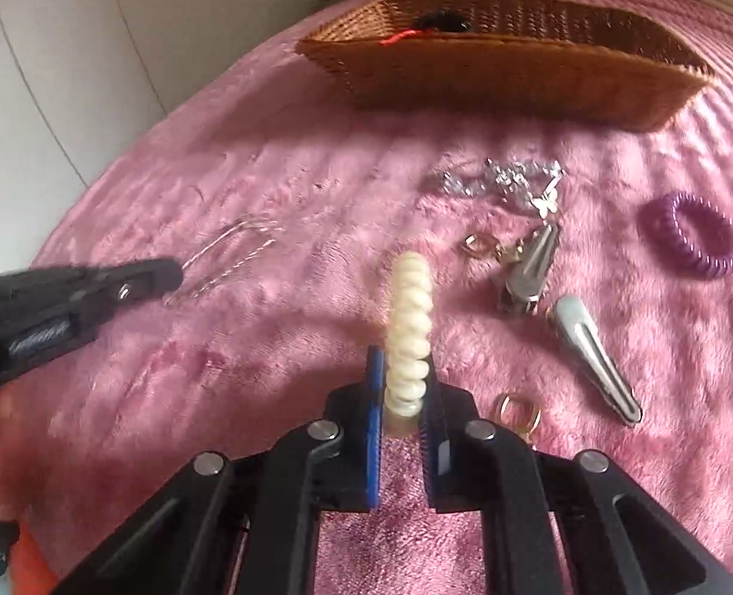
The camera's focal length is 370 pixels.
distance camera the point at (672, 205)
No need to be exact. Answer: The point at (672, 205) sits about 5in away.
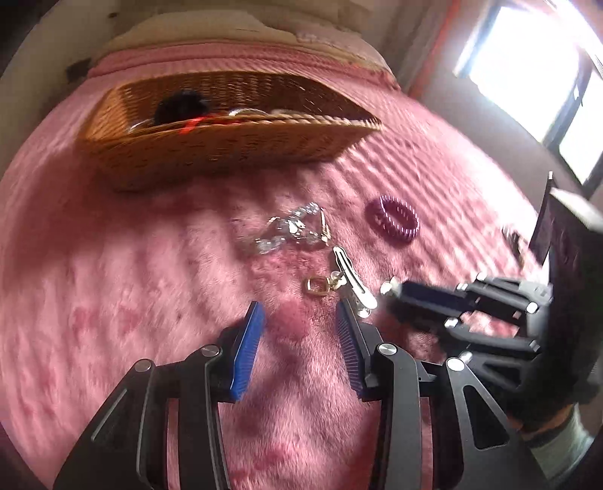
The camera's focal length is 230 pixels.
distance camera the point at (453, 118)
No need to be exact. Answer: The point at (453, 118) sits about 56in away.
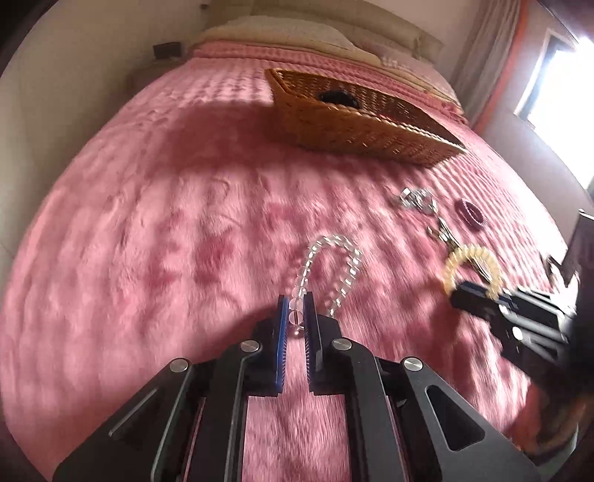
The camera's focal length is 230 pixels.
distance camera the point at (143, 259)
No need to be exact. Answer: The point at (143, 259) sits about 5in away.
